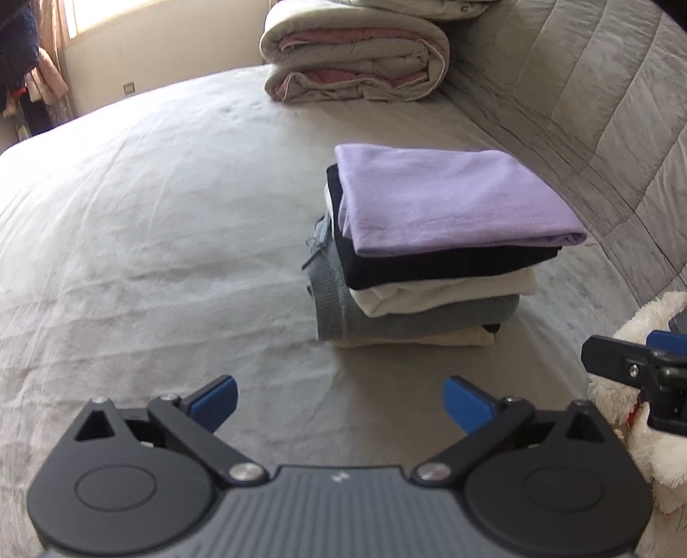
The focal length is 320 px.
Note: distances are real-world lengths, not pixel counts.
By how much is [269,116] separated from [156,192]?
1.139ft

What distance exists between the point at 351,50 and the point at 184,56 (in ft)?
5.646

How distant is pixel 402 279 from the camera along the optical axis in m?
0.225

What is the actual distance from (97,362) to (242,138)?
0.522 metres

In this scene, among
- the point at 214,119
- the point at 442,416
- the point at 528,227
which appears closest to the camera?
the point at 528,227

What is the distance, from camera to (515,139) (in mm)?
580

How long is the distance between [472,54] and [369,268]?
877mm

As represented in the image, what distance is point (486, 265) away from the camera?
22.2 cm

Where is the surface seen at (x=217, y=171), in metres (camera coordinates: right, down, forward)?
(-0.223, -0.238, 0.520)

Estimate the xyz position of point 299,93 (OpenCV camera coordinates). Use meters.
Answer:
(-0.103, -0.543, 0.700)

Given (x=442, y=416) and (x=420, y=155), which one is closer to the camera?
(x=420, y=155)

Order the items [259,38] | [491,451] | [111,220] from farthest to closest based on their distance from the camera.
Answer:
[259,38] > [111,220] > [491,451]

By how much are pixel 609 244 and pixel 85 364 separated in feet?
2.629

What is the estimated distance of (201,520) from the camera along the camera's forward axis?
0.143 feet

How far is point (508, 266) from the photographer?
22.5cm

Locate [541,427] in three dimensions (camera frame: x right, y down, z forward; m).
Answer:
(0.060, 0.037, 0.076)

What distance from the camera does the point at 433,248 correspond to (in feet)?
0.645

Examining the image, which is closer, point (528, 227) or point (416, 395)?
point (528, 227)

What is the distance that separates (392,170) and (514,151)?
0.524m

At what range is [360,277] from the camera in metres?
0.217

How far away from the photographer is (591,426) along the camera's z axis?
0.067 m

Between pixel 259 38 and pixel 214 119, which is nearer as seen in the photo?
pixel 214 119

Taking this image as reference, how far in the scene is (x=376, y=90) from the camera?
2.336 feet
